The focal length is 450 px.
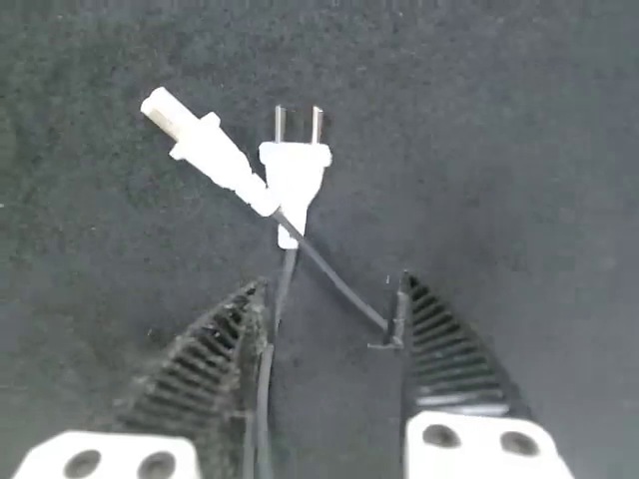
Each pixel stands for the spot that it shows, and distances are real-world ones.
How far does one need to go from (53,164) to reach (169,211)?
41 millimetres

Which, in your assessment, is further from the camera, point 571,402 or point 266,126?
point 571,402

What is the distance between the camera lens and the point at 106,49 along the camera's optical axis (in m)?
0.15

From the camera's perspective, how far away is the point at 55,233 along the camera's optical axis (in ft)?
0.54

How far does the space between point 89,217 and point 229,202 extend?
5.0cm

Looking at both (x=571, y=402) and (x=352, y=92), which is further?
(x=571, y=402)

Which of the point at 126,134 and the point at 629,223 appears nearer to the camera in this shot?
the point at 126,134

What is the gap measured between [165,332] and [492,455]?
145mm

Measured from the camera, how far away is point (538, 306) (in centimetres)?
21.7

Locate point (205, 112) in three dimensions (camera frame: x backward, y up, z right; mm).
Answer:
(-158, 42, -38)

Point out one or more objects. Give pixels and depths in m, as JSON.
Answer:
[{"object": "two-prong plug", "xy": [299, 170], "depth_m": 0.170}, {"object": "side-on plug", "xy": [195, 137], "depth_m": 0.151}]

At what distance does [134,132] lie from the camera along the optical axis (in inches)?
6.17

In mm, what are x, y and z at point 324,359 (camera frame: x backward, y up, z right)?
(-206, -58, 5)

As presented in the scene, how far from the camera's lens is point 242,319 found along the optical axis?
4.31 inches

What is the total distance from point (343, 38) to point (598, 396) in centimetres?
23.1

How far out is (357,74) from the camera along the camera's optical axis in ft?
0.54

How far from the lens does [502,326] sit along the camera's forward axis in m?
0.22

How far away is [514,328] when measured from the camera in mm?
220
